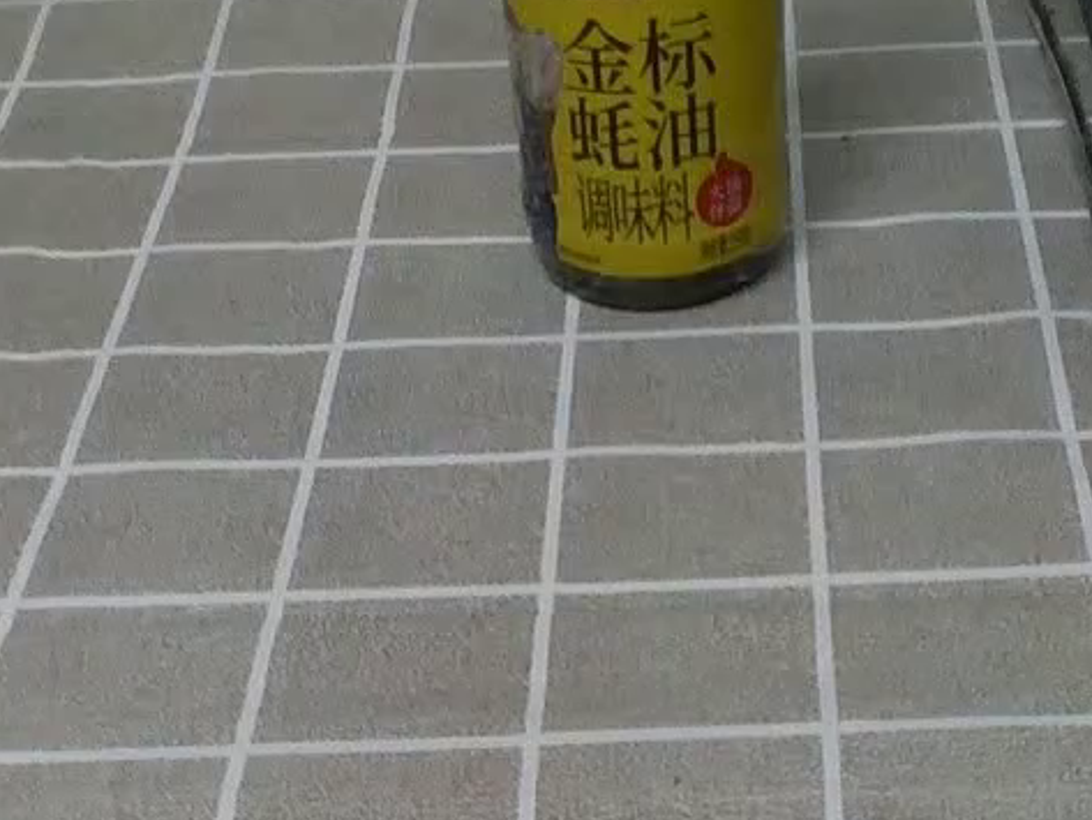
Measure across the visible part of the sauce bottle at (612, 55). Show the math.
True size ≈ 5.5 cm
Opposite edges: (511, 58), (785, 52)
Size in pixels = √((785 - 511)² + (58 - 52)²) = 274 px
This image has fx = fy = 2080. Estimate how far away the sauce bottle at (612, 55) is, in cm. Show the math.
Depth = focal length · true size / size in pixels = 2080 · 5.5 / 274 = 41.8 cm
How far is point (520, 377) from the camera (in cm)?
42.0
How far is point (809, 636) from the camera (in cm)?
35.8
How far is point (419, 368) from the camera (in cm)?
42.3
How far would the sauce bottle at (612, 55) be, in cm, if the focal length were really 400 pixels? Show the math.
Depth = focal length · true size / size in pixels = 400 · 5.5 / 274 = 8.0 cm
